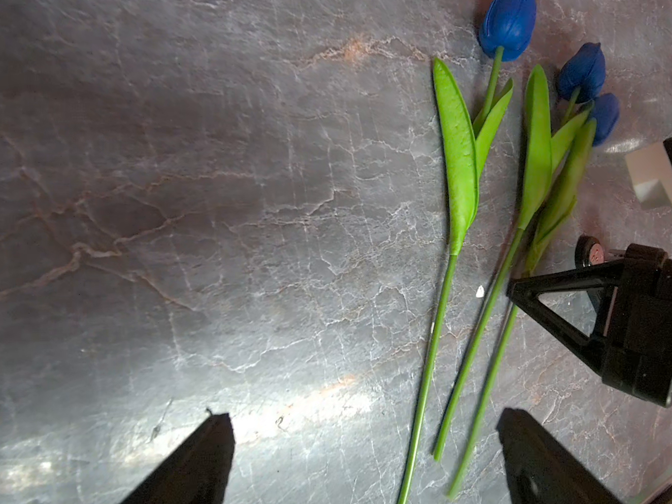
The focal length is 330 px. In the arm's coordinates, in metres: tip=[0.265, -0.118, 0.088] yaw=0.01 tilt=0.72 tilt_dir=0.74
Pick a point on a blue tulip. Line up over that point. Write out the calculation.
Blue tulip: pixel (507, 25)
Going straight down, the gripper lands at: (279, 349)
Gap right in the image ≈ 0.137 m
Gap up in the image ≈ 0.174 m
Image right, in the arm's axes = (cos(yaw), sin(yaw)) = (cos(0.01), sin(0.01)) = (1.000, 0.010)
Image up, in the arm's axes = (-sin(yaw), cos(yaw)) = (-0.010, 1.000)
Move = gap right * image right + gap up * image up = 0.137 * (1.000, 0.010) + 0.174 * (-0.010, 1.000) = (0.135, 0.175) m
Goal = tip + move = (0.265, -0.118) + (0.135, 0.175) = (0.400, 0.057) m
Length of the move = sqrt(0.135^2 + 0.175^2) = 0.221 m
Lined up already (within 0.02 m)? 0.221 >= 0.02, so no
